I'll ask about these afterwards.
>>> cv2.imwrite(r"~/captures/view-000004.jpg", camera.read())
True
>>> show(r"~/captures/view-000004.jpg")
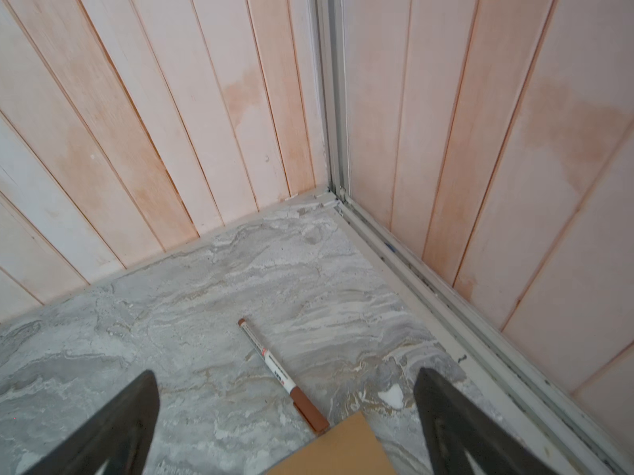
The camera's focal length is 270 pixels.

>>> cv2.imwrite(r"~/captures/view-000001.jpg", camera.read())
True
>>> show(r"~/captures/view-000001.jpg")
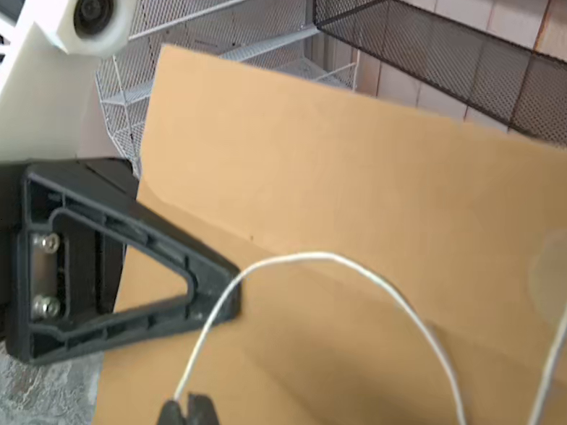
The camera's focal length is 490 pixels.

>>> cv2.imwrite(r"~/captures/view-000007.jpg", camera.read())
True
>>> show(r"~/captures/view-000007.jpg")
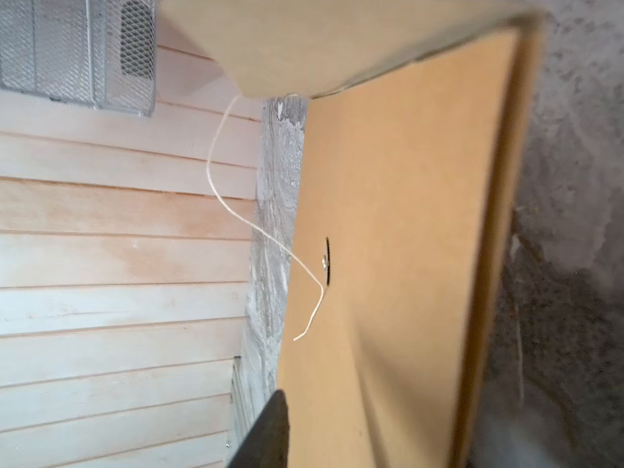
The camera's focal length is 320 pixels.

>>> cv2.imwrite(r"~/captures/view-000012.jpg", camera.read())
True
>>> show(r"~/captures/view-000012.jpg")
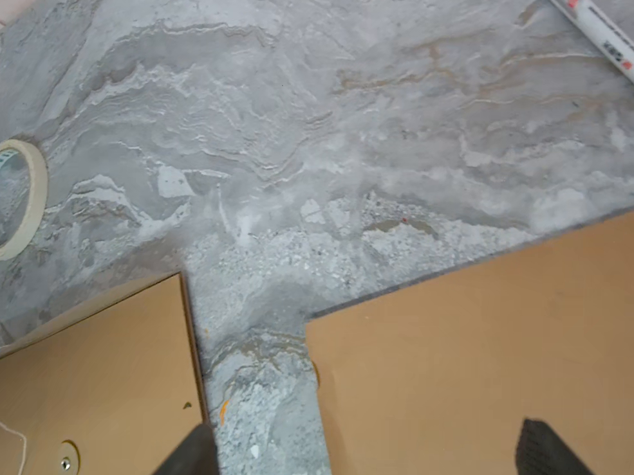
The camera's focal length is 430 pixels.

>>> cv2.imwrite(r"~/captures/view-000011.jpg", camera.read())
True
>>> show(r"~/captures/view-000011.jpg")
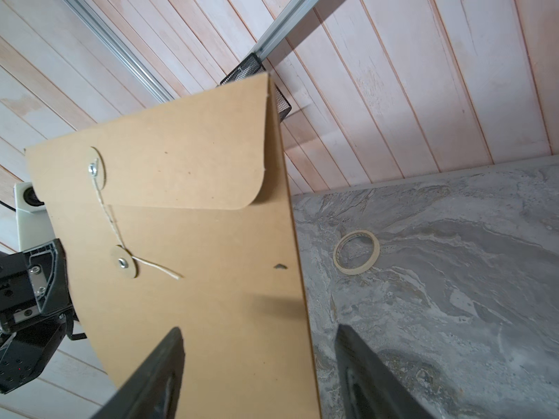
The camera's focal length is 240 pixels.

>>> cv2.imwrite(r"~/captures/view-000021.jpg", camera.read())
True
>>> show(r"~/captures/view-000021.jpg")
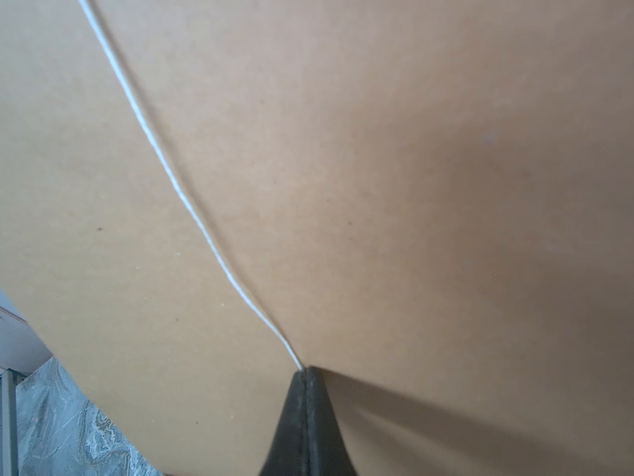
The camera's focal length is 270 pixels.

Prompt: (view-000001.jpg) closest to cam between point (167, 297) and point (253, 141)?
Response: point (253, 141)

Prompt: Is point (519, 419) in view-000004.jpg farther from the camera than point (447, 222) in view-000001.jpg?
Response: yep

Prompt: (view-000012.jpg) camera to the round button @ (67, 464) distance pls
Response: approx. 31.9 cm

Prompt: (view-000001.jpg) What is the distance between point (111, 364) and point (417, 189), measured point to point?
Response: approx. 11.9 cm

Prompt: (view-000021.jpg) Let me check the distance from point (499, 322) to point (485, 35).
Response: approx. 5.9 cm

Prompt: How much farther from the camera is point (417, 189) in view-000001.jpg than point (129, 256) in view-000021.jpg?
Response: 2.7 cm

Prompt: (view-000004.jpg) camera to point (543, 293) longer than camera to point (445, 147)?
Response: nope

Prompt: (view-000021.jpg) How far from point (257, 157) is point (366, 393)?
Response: approx. 8.0 cm

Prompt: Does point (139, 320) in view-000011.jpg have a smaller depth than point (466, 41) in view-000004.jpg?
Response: yep

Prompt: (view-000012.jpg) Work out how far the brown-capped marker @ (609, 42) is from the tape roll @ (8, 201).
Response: approx. 45.6 cm

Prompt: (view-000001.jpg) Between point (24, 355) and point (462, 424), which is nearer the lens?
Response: point (462, 424)

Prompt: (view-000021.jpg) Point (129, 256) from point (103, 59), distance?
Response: approx. 5.7 cm

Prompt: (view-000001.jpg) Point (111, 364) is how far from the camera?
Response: approx. 17.1 cm

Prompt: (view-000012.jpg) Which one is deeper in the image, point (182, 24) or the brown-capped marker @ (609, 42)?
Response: point (182, 24)

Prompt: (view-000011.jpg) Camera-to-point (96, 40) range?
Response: approx. 70.8 cm

